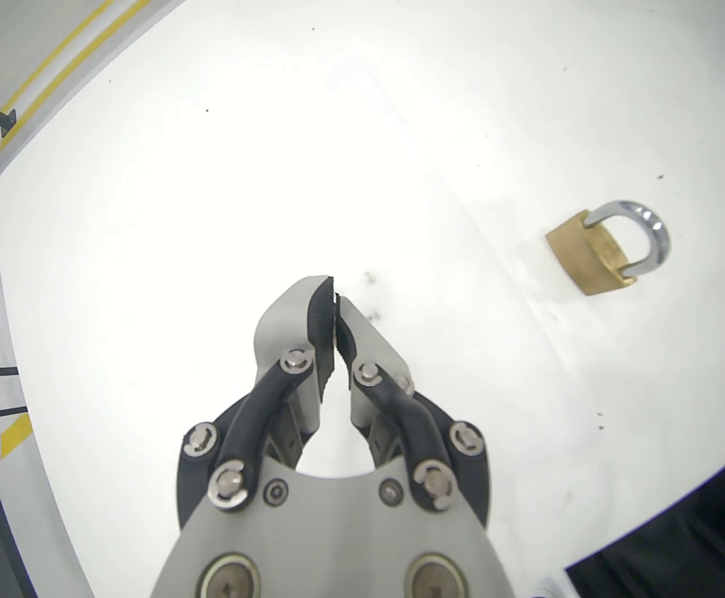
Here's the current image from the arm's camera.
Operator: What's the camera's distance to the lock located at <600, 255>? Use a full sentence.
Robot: From the lens, the lock located at <600, 255> is about 0.133 metres away.
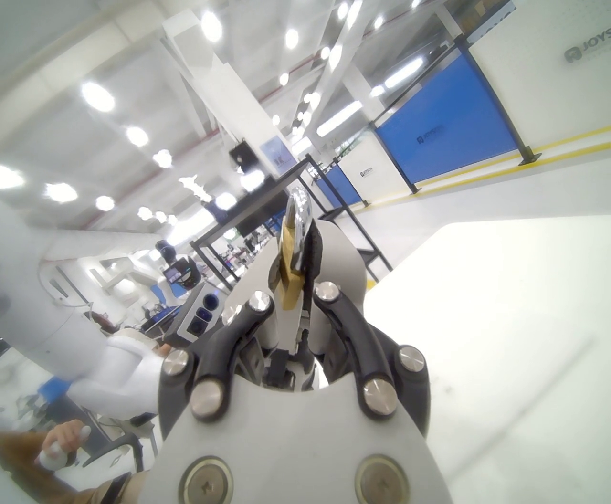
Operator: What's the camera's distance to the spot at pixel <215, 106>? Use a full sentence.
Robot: From the lens, the spot at pixel <215, 106> is about 4.078 metres away.
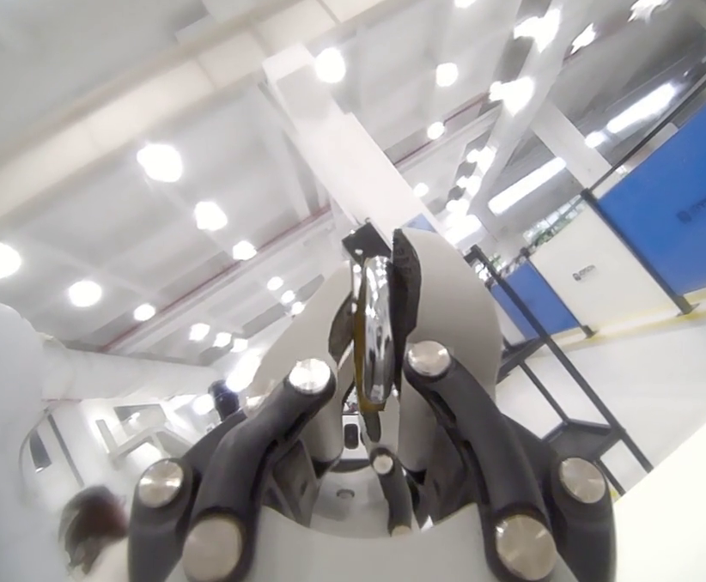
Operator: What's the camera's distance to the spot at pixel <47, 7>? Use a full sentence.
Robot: From the lens, the spot at pixel <47, 7> is about 3.136 metres away.
